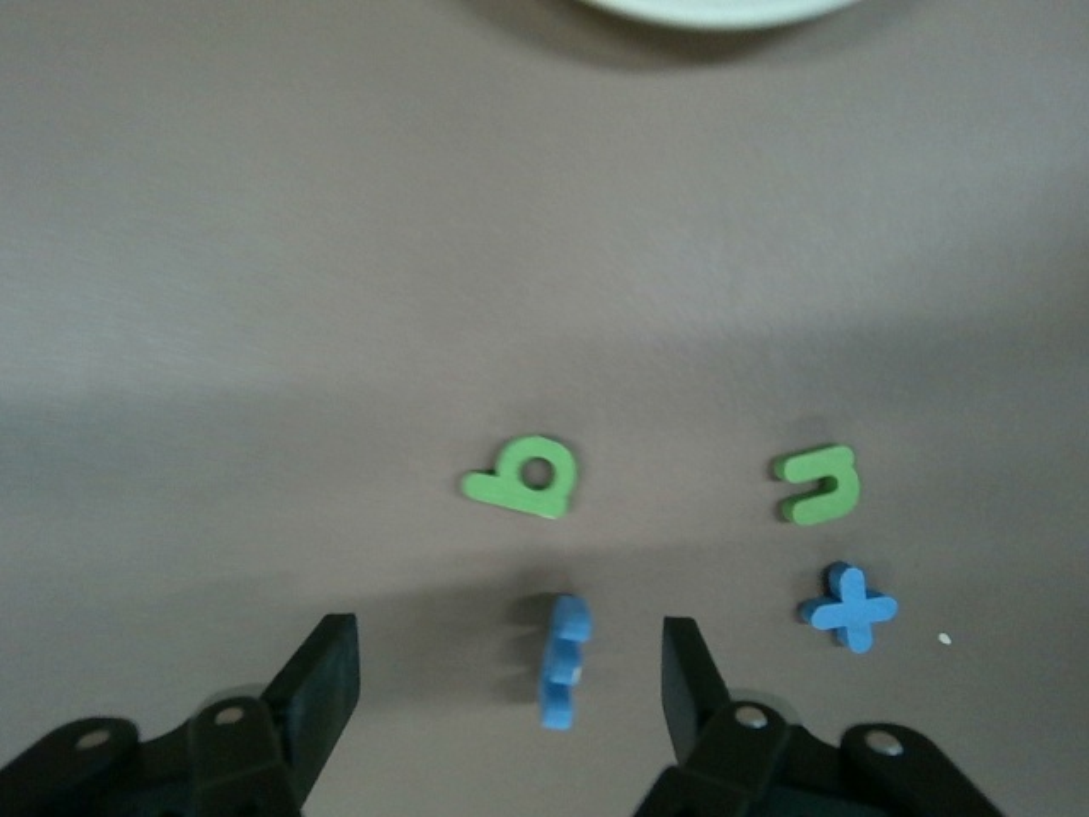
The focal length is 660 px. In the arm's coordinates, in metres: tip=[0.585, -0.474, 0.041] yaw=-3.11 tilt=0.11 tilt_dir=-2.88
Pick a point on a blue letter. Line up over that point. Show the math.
Blue letter: at (562, 661)
Going straight down, the gripper lands at: (502, 601)
Error right in the picture ≈ 0.017 m
Error up in the picture ≈ -0.013 m
Picture right, in the arm's axes = (cos(yaw), sin(yaw)) = (cos(-3.11), sin(-3.11)) = (-1.000, -0.032)
Picture up, in the arm's axes = (-sin(yaw), cos(yaw)) = (0.032, -1.000)
Move = error right * picture right + error up * picture up = 0.017 * (-1.000, -0.032) + (-0.013) * (0.032, -1.000) = (-0.017, 0.012) m
Goal = tip + move = (0.585, -0.474) + (-0.017, 0.012) = (0.568, -0.462) m
Distance to move = sqrt((-0.017)^2 + 0.012^2) = 0.021 m
Lined up already (within 0.02 m)? 0.021 >= 0.02, so no
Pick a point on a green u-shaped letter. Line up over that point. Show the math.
Green u-shaped letter: at (846, 484)
Going straight down, the gripper lands at: (502, 601)
Error right in the picture ≈ 0.111 m
Error up in the picture ≈ 0.036 m
Picture right, in the arm's axes = (cos(yaw), sin(yaw)) = (cos(-3.11), sin(-3.11)) = (-1.000, -0.032)
Picture up, in the arm's axes = (-sin(yaw), cos(yaw)) = (0.032, -1.000)
Move = error right * picture right + error up * picture up = 0.111 * (-1.000, -0.032) + 0.036 * (0.032, -1.000) = (-0.110, -0.040) m
Goal = tip + move = (0.585, -0.474) + (-0.110, -0.040) = (0.475, -0.514) m
Distance to move = sqrt((-0.110)^2 + (-0.040)^2) = 0.117 m
Lined up already (within 0.02 m)? 0.117 >= 0.02, so no
